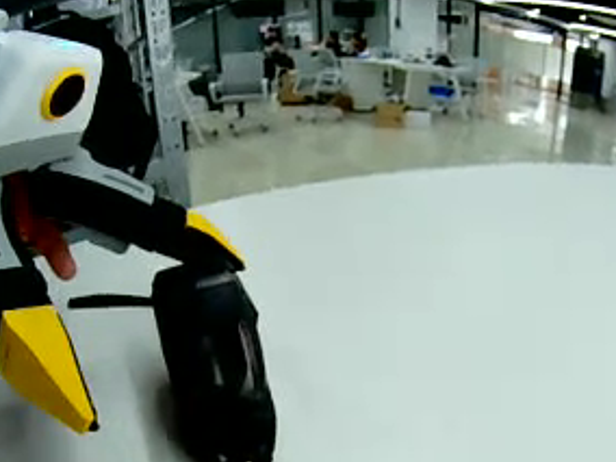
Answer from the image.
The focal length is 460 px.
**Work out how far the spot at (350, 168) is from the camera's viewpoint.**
approximately 3.06 metres

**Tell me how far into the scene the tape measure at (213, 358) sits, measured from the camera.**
approximately 0.21 metres

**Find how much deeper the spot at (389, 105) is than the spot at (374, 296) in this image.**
approximately 3.74 metres

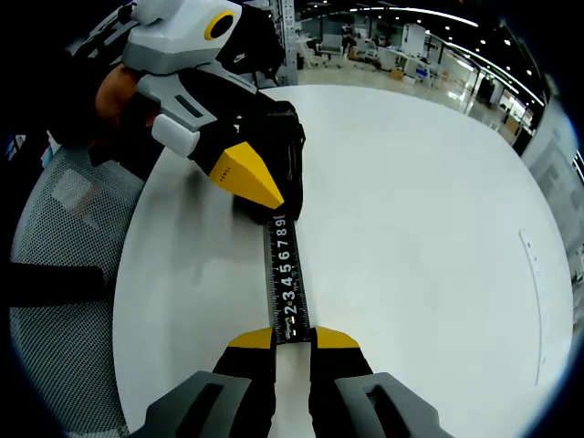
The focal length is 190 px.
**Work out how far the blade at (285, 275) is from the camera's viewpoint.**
approximately 0.12 metres

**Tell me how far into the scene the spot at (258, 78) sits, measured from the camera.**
approximately 0.74 metres

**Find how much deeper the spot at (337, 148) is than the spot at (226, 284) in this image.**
approximately 0.07 metres

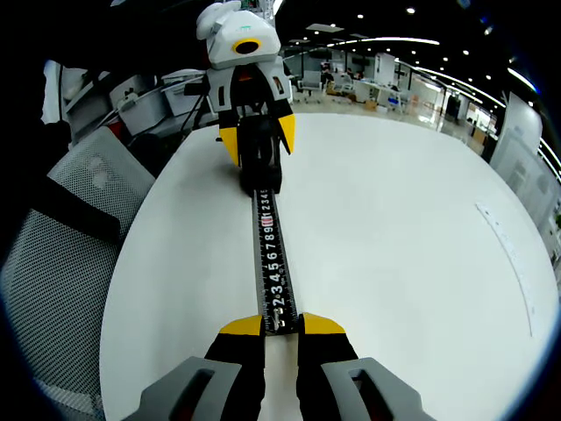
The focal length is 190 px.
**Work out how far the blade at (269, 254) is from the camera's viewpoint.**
approximately 0.15 metres

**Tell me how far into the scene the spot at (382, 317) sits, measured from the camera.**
approximately 0.12 metres

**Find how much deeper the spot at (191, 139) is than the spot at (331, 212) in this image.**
approximately 0.20 metres

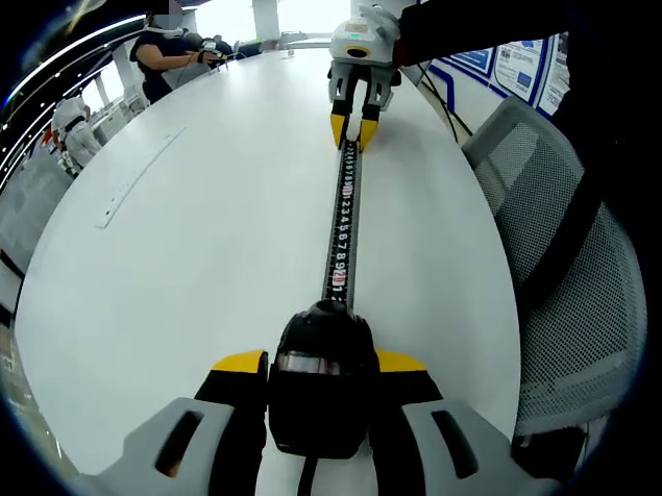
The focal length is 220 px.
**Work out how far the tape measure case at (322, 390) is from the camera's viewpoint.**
approximately 0.07 metres

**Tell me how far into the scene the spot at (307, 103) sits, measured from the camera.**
approximately 0.41 metres

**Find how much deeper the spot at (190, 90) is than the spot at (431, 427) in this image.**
approximately 0.63 metres

